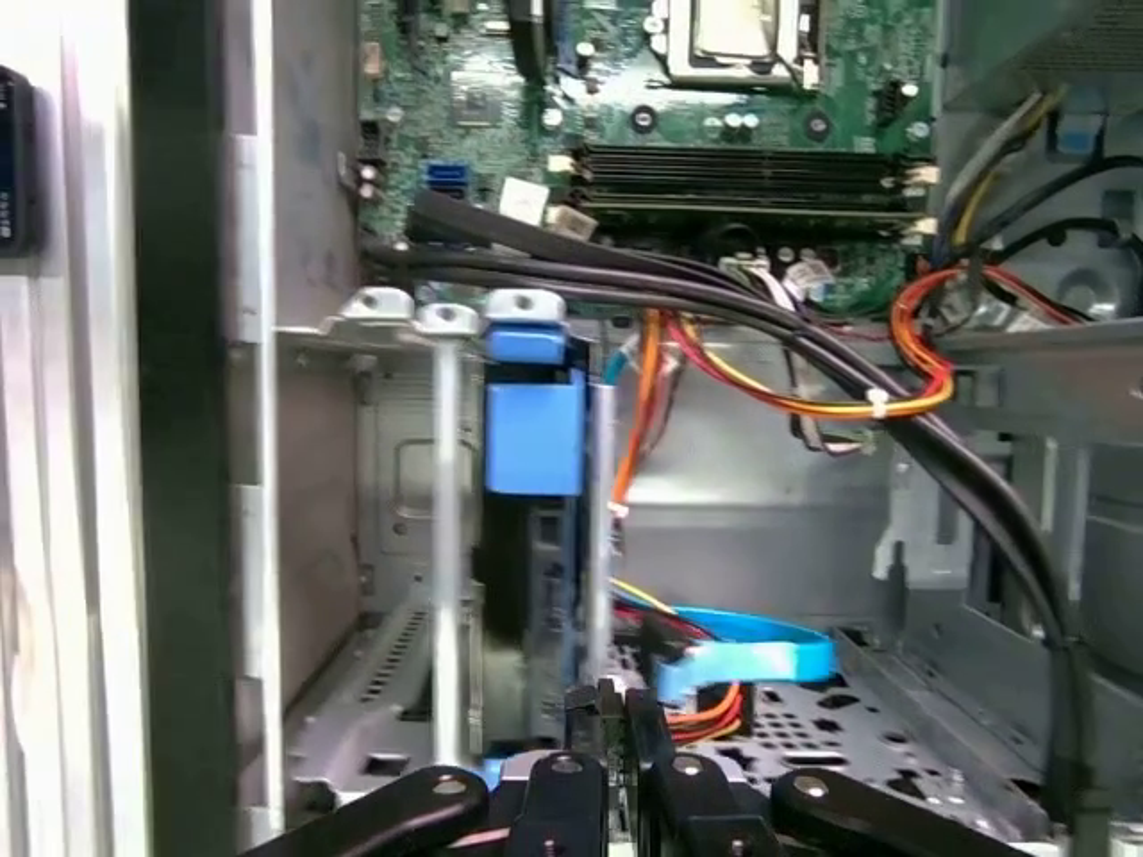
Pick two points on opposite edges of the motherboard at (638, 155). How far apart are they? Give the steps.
Physical size: about 23.8 cm
Edges: (359, 152), (929, 159)
Size in the image = sqrt((929 - 359)^2 + (159 - 152)^2) = 570 px
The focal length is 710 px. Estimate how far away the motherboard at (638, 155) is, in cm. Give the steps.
Distance from the camera = focal length * physical size / size in the image = 710 * 23.8 / 570 = 29.6 cm
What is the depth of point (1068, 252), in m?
0.317
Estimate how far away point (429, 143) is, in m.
0.298
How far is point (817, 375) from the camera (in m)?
0.258
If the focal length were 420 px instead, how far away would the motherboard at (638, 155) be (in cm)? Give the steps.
Distance from the camera = focal length * physical size / size in the image = 420 * 23.8 / 570 = 17.5 cm
